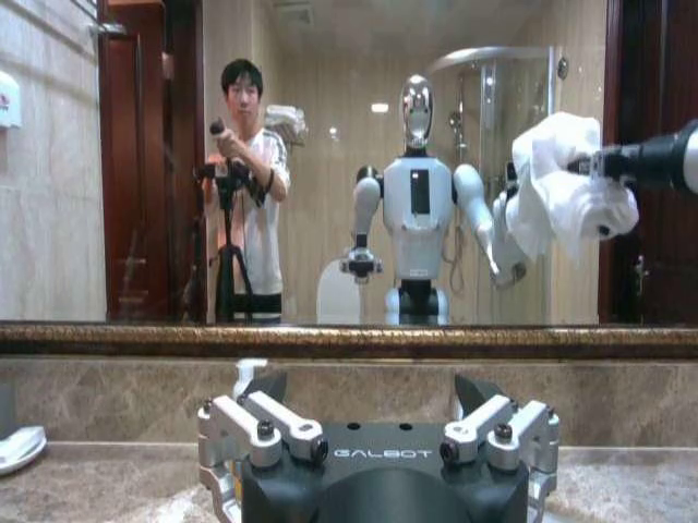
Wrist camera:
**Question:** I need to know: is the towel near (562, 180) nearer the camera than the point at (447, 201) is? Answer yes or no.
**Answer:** Yes.

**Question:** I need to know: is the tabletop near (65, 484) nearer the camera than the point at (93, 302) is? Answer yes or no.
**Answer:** Yes.

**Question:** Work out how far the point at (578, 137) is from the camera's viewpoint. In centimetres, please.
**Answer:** 32

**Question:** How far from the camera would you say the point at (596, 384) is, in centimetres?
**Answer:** 33

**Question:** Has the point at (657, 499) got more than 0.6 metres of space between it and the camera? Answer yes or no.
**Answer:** No.

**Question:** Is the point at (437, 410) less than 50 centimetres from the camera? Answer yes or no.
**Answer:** Yes.

